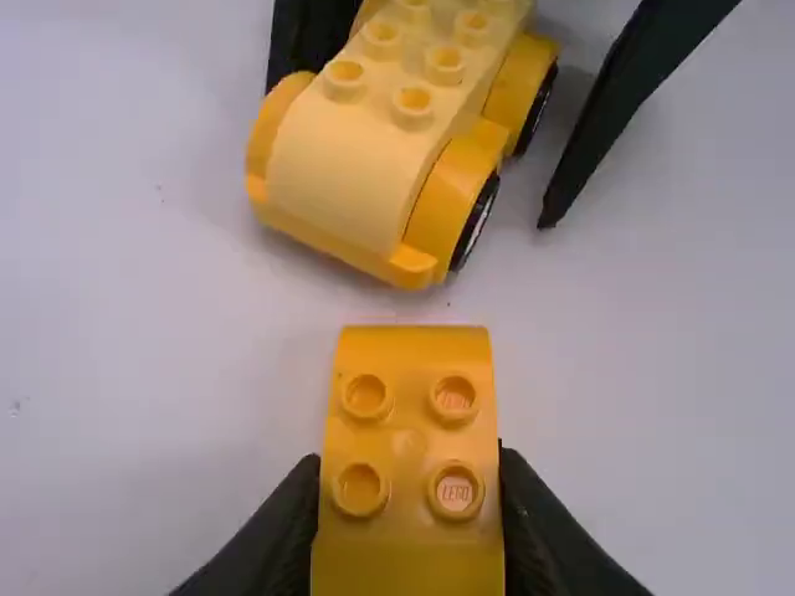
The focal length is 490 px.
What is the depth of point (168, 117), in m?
0.150
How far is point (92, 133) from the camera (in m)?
0.144
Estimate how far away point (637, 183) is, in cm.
15.5
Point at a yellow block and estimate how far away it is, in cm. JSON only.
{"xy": [410, 524], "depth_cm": 8.1}
